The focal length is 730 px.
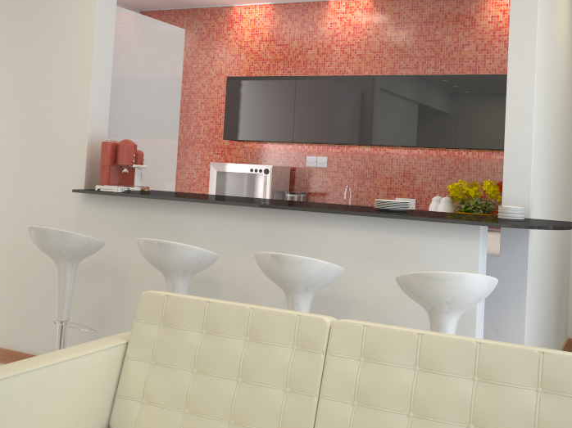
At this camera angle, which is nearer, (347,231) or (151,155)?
(347,231)

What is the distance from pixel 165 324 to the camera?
2.72m

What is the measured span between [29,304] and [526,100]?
3.45 m

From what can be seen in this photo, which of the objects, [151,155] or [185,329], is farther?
[151,155]

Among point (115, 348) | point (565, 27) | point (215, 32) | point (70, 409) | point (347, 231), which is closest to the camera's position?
point (70, 409)

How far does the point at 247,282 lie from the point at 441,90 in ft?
10.3

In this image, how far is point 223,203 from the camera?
414cm

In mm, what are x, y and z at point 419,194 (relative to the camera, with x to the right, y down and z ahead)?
(1273, -188, 6928)

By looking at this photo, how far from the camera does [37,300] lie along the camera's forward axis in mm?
4939

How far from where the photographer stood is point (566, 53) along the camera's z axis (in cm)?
542

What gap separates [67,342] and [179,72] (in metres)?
2.28

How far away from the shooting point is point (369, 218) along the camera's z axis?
387cm

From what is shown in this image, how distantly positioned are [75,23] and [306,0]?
3.23m

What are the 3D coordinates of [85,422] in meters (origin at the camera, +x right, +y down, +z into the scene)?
(-0.69, 0.71, 2.60)

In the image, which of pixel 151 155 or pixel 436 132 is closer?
pixel 151 155

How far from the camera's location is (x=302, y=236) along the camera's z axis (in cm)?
404

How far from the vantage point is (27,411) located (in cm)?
235

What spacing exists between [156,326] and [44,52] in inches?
113

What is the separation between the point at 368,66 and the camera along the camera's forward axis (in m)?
7.12

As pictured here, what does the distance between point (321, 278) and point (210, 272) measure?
3.35 feet

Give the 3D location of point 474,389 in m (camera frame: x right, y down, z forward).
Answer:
(0.56, 0.52, 2.20)

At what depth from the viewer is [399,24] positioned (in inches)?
274

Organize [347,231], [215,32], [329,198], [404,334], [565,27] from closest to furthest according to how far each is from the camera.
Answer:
1. [404,334]
2. [347,231]
3. [565,27]
4. [329,198]
5. [215,32]
